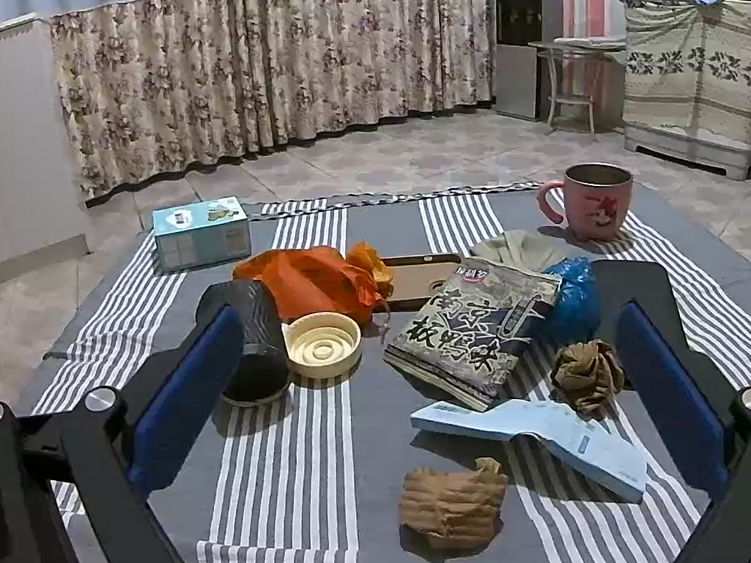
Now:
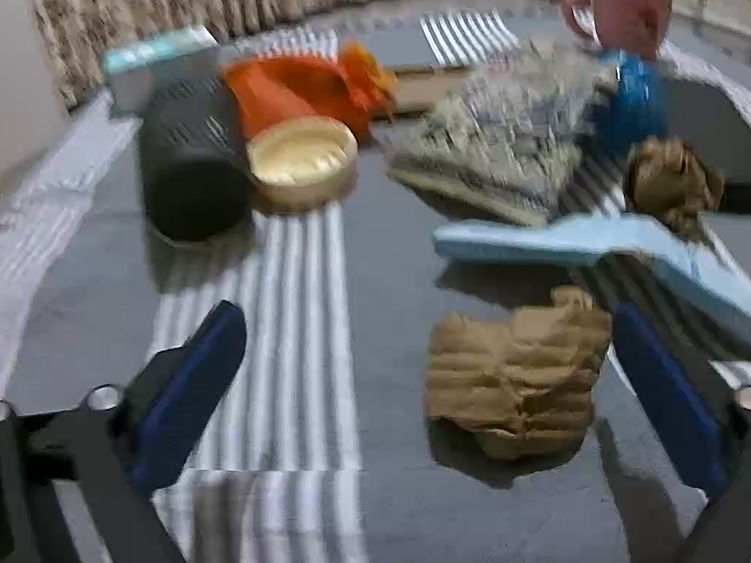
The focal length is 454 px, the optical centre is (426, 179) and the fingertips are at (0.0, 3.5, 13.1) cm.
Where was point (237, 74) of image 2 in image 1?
[270, 264]
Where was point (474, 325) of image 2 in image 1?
[427, 476]
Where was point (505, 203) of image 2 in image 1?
[462, 391]
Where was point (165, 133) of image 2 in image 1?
[233, 336]
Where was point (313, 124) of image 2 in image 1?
[330, 318]
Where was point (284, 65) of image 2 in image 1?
[306, 261]
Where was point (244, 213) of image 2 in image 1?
[283, 386]
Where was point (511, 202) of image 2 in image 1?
[465, 391]
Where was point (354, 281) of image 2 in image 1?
[357, 437]
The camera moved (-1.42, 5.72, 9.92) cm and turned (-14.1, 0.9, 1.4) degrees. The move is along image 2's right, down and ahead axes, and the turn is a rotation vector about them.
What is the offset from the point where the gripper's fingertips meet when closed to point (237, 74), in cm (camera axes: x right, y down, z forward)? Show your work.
Same point in image 1: (270, 264)
Lens distortion: too large to triangulate
Estimated depth ≈ 30.0 cm
Right of the camera ≈ -13.6 cm
Down from the camera ≈ -7.5 cm
Offset = (right, down, depth) - fingertips = (-13.6, -7.5, 30.0) - (0.0, 3.5, 13.1) = (-13.6, -11.0, 16.9) cm
Between the fingers? no
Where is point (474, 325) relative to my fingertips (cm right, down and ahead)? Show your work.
Same point in image 1: (427, 476)
Lens distortion: noticeable, but triangulation still works here
Without the rotation = (427, 476) rotated by (14.1, -0.9, -1.4) degrees = (425, 336)
Shift in x = 425 - 474 = -49 px
Pixels from centre = 425 - 426 = -1 px
Depth = (focal length × move right - pixels from centre × move ahead) / shift = (454 × (-1.42) - (-1) × 9.92) / (-49) = (-644.68 - (-9.92)) / (-49) = -634.76 / (-49) = 13.0 cm
Right of the camera ≈ 1.4 cm
Down from the camera ≈ 4.4 cm
Offset = (right, down, depth) - fingertips = (1.4, 4.4, 13.0) - (0.0, 3.5, 13.1) = (1.4, 0.9, -0.1) cm
Between the fingers? yes
